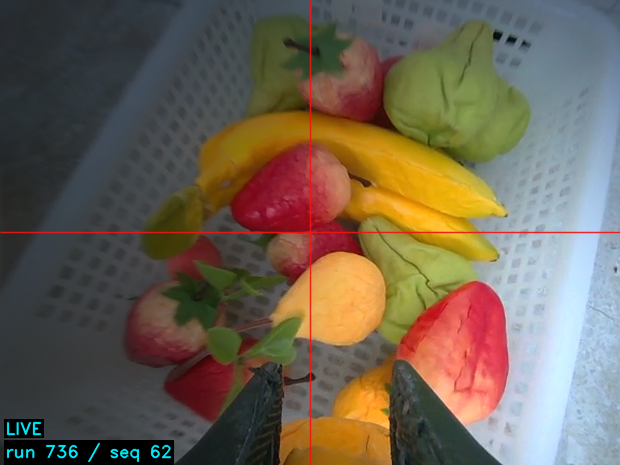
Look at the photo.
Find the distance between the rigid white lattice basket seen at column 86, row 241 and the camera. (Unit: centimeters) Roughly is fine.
23 cm
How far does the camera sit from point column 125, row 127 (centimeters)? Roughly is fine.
23 cm
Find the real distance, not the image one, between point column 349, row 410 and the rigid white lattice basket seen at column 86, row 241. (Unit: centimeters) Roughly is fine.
17 cm
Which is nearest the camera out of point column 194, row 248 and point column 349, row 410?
Point column 349, row 410
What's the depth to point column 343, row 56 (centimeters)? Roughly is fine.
23 cm
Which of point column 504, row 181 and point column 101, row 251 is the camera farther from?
Point column 504, row 181
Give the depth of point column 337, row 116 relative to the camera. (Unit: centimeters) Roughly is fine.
27 cm
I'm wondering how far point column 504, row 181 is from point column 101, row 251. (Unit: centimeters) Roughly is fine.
27 cm
